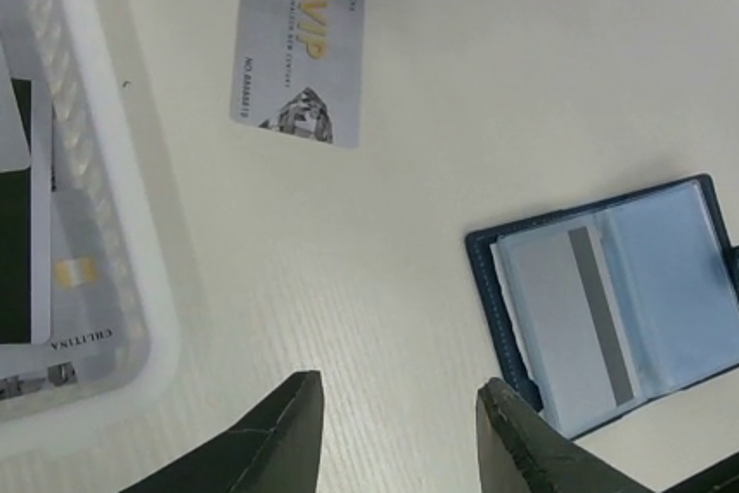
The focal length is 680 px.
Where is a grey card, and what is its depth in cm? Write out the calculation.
Location: (300, 32)
Edges: (238, 33), (362, 44)
Size in pixels = sqrt((362 - 238)^2 + (44 - 33)^2) = 124 px
Physical size: about 5.3 cm
Depth = focal length * physical size / size in pixels = 680 * 5.3 / 124 = 29.1 cm
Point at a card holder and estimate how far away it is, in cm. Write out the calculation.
Location: (615, 303)
Edges: (601, 202), (657, 398)
Size in pixels = sqrt((657 - 601)^2 + (398 - 202)^2) = 204 px
Physical size: about 9.9 cm
Depth = focal length * physical size / size in pixels = 680 * 9.9 / 204 = 33.0 cm
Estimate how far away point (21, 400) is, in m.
0.208
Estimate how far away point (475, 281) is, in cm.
29.8
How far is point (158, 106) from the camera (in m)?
0.243
